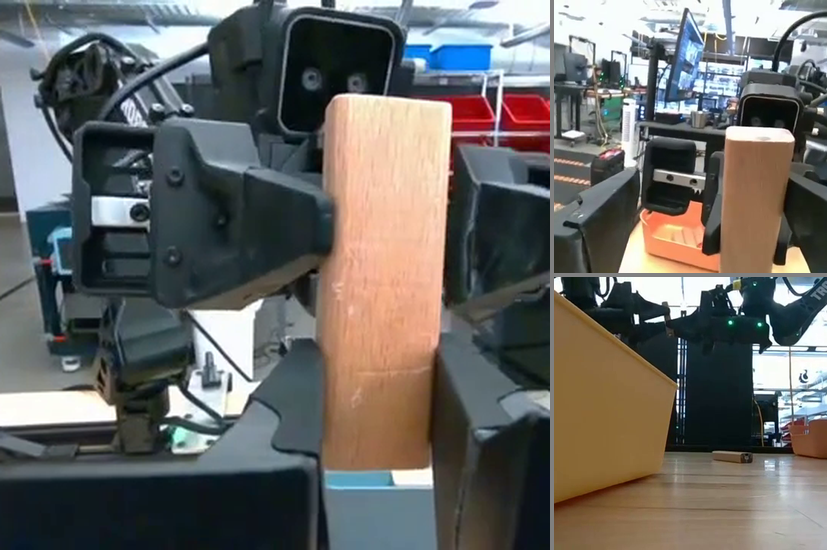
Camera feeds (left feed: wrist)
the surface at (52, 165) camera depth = 527cm.
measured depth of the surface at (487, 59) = 380cm.
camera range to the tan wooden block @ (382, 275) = 10cm.
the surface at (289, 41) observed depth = 18cm.
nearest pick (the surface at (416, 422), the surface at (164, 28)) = The surface at (416, 422).
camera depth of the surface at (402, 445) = 10cm.
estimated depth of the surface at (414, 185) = 10cm.
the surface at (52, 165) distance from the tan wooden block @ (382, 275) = 579cm.
